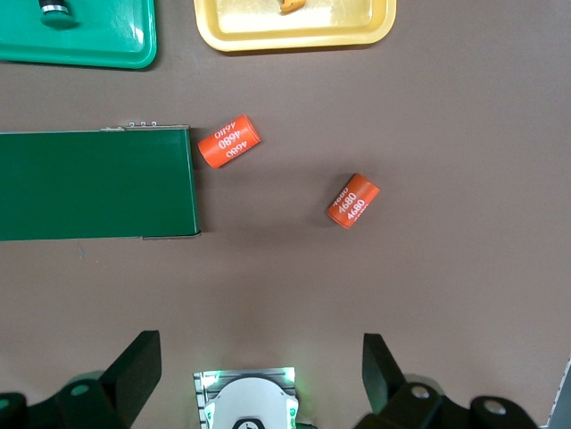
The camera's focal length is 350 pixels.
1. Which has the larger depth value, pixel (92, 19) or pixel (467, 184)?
Pixel (467, 184).
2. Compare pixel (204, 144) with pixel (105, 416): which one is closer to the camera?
Pixel (105, 416).
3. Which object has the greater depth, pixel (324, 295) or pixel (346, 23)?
Pixel (324, 295).
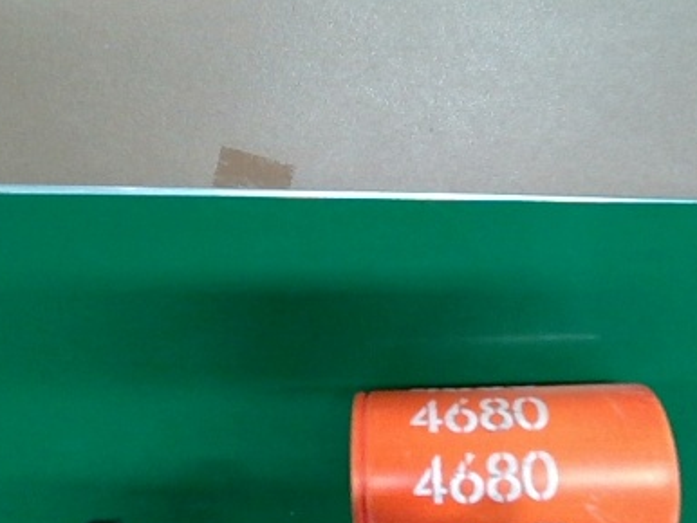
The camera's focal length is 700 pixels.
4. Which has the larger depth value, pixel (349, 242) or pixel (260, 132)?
Pixel (260, 132).
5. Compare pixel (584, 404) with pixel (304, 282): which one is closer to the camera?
Pixel (584, 404).
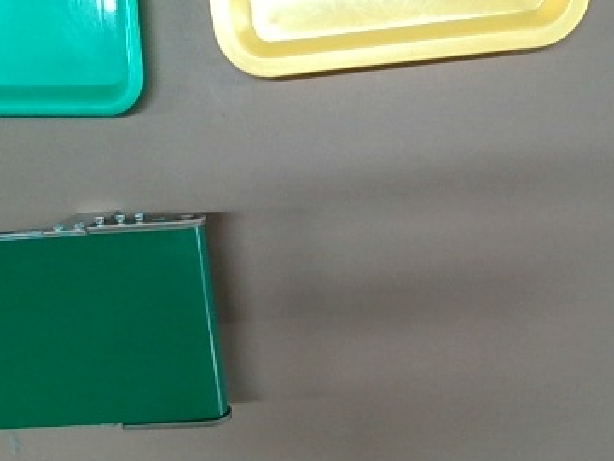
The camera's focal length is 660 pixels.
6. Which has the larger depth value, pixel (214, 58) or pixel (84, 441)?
Pixel (84, 441).
